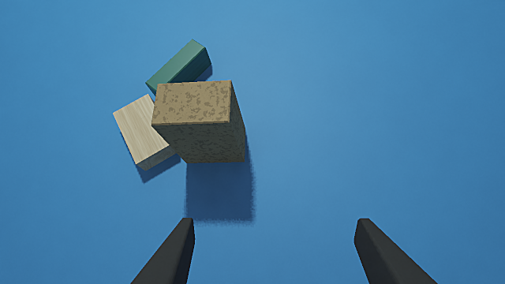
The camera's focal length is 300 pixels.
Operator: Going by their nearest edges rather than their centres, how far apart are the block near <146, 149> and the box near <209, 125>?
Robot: 0.6 cm.
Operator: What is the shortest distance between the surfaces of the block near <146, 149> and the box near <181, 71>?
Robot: 0.4 cm.
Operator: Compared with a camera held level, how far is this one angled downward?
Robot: 66°.
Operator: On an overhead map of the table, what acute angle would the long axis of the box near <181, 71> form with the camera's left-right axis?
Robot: 50°.
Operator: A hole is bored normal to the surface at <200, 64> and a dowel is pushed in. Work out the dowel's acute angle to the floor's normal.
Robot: 90°.
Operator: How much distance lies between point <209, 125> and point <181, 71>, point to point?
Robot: 9.0 cm.
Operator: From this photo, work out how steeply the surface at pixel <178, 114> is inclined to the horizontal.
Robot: 0°.
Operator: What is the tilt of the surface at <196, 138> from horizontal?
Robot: 90°.
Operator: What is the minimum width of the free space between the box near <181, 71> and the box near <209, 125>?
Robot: 3.1 cm.
